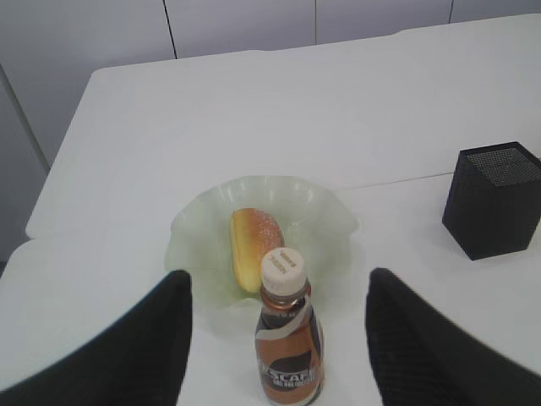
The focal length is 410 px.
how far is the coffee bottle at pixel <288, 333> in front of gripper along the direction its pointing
14.6 centimeters

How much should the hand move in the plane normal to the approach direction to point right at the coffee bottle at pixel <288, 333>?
right by 1.0 centimeters; down by 13.5 centimeters

